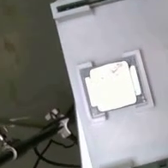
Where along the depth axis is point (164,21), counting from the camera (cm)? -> 32.3 cm
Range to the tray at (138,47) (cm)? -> 32.8 cm
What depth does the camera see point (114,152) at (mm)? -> 334 mm
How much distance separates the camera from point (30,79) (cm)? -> 124.4 cm
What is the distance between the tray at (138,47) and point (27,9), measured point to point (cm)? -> 98.0 cm
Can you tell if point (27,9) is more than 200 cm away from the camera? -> no
